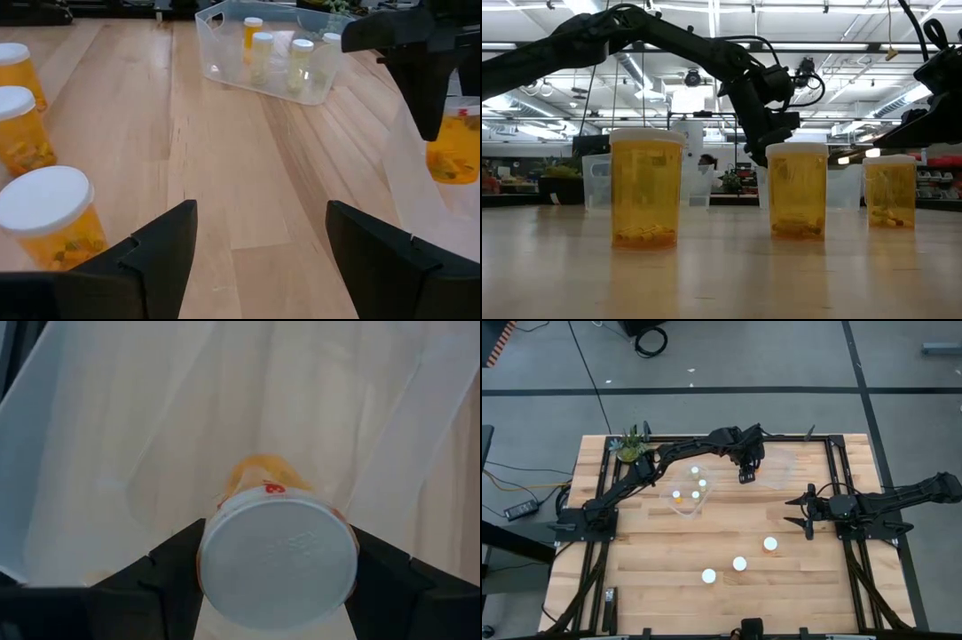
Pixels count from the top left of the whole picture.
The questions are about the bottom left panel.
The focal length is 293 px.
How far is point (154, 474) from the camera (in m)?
0.146
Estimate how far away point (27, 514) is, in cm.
15.0
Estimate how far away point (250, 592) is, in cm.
7.8
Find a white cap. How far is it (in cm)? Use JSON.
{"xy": [277, 560], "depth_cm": 7.6}
